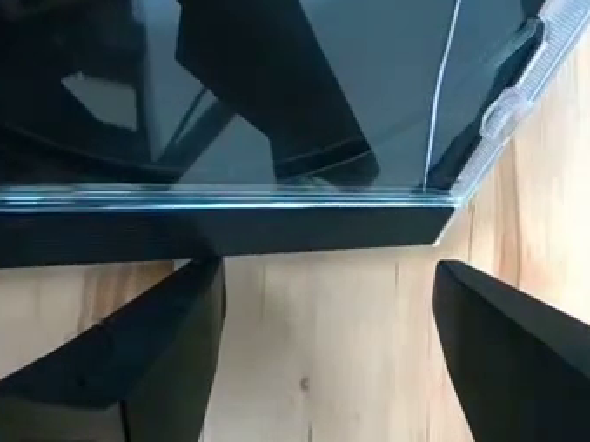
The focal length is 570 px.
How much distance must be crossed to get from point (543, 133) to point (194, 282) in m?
0.11

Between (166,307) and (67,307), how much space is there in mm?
20

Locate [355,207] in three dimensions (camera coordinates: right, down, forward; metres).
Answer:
(0.012, -0.003, 0.109)

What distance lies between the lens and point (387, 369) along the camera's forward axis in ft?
0.41

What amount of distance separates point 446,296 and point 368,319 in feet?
0.08

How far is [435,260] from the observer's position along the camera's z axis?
13.3 centimetres

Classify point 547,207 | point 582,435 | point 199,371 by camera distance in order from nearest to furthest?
1. point 582,435
2. point 199,371
3. point 547,207

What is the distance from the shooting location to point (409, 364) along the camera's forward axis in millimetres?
129

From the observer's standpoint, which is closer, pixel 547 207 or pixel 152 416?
pixel 152 416

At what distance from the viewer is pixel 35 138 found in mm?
81

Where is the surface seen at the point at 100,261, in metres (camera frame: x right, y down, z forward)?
(-0.031, 0.006, 0.090)

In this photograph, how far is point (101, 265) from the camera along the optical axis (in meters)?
0.09

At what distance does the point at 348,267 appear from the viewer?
11.6 cm

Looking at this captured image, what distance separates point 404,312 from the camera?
12.8 cm

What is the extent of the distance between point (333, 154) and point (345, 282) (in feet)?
0.09

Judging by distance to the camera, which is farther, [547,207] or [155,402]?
[547,207]

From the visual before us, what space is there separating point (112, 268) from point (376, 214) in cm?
5.1

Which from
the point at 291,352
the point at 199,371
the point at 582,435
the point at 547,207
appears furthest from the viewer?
the point at 547,207

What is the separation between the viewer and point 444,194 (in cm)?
12.4

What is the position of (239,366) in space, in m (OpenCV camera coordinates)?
(-0.010, 0.027, 0.107)

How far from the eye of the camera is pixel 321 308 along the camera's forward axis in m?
0.11

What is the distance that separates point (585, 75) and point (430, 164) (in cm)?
7.9

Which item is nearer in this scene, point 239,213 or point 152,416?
point 152,416
